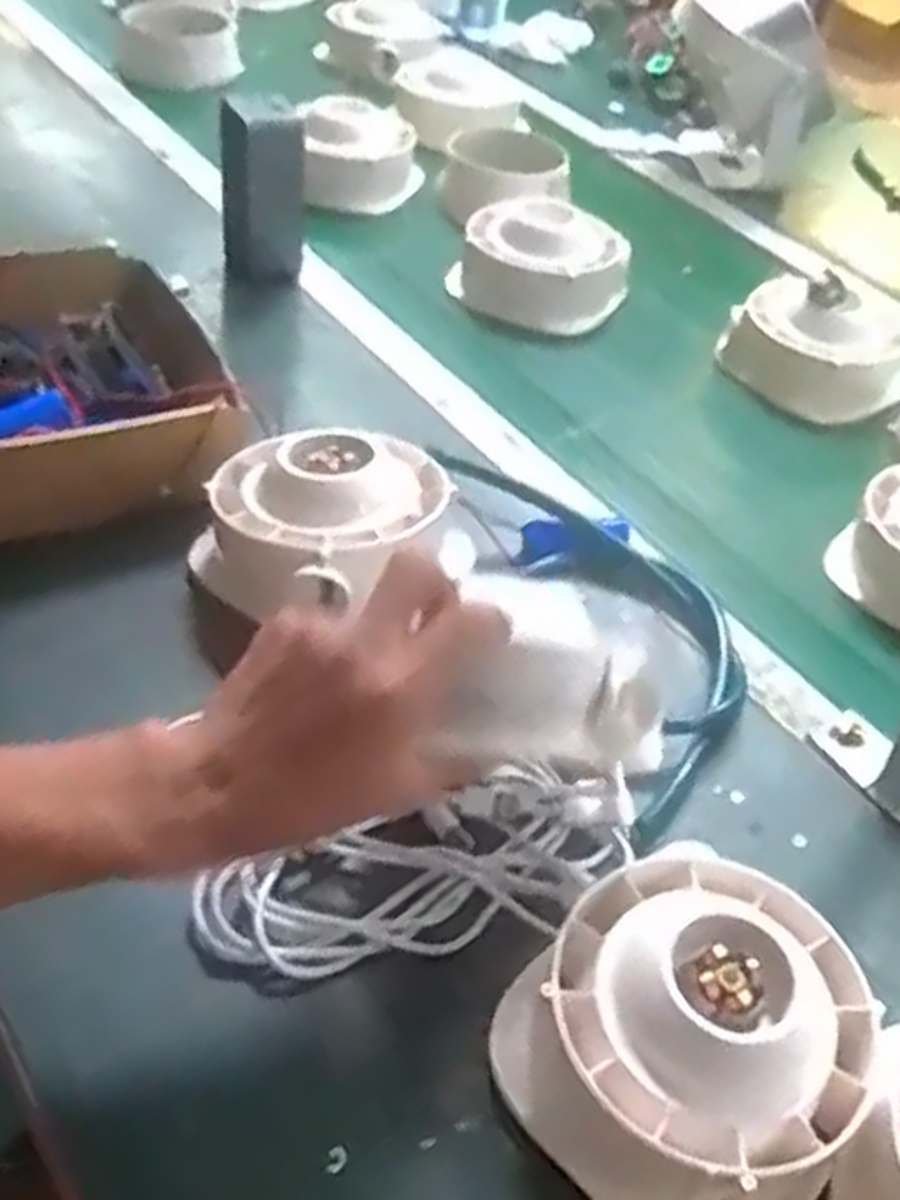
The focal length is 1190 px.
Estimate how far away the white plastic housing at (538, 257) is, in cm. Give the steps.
Opposite edges: (448, 274), (629, 274)
Real size ~ 15.2 cm
Size in the image = 629 - 448 = 181 px
Distance = focal length * real size / size in the image = 1190 * 15.2 / 181 = 99.9 cm
